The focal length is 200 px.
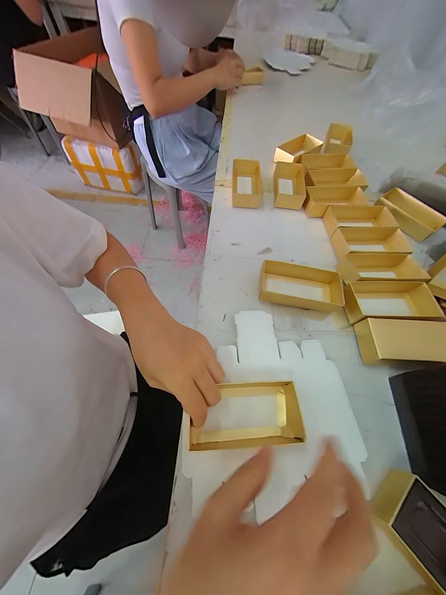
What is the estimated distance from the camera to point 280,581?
0.297 feet

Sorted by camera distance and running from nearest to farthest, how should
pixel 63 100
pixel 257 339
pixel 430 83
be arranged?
1. pixel 257 339
2. pixel 430 83
3. pixel 63 100

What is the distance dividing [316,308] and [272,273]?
0.09 meters

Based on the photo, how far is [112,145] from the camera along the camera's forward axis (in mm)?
1248

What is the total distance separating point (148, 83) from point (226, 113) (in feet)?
0.76

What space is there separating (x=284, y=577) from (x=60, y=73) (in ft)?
5.83

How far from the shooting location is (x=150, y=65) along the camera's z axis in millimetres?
550

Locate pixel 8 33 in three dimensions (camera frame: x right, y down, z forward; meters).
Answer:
(-1.138, -1.400, 1.071)

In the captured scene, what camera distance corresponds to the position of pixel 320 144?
48.8cm

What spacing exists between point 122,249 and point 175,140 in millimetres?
732

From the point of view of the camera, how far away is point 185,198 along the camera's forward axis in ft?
4.74

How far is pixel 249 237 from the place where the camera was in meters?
0.37

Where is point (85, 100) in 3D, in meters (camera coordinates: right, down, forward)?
(-0.726, -1.043, 1.070)

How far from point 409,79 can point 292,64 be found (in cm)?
62.7

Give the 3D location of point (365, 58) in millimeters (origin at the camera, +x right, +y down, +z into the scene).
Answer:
(576, -966, 815)

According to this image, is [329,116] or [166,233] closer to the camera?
[329,116]

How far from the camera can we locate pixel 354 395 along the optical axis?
26.0 centimetres

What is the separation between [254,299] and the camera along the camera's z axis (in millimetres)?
316

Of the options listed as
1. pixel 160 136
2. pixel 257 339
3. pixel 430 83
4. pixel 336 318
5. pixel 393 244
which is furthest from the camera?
pixel 160 136

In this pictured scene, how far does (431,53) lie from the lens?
0.66 meters

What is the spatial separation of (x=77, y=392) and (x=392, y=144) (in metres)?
0.90

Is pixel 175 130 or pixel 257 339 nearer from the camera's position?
pixel 257 339

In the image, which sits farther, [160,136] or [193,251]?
[193,251]
